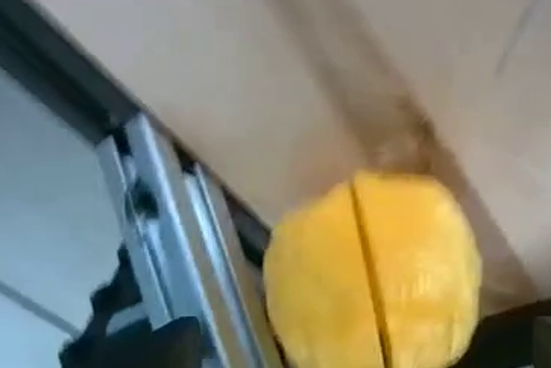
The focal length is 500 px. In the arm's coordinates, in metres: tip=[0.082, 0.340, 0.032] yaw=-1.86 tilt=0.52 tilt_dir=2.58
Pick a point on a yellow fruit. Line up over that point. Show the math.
Yellow fruit: at (372, 263)
Where the gripper would land: (382, 337)
Gap right in the image ~ -0.004 m
Gap up in the image ~ 0.016 m
Image right, in the arm's axes = (cos(yaw), sin(yaw)) = (cos(-1.86), sin(-1.86)) = (-0.285, -0.958)
Image up, in the arm's axes = (-sin(yaw), cos(yaw)) = (0.958, -0.285)
Move = gap right * image right + gap up * image up = -0.004 * (-0.285, -0.958) + 0.016 * (0.958, -0.285) = (0.016, -0.001) m
New position = tip + move = (0.082, 0.340) + (0.016, -0.001) = (0.098, 0.339) m
Length of the move = sqrt(0.016**2 + (-0.001)**2) = 0.016 m
Lined up to begin with (within 0.02 m)? 0.016 < 0.02, so yes
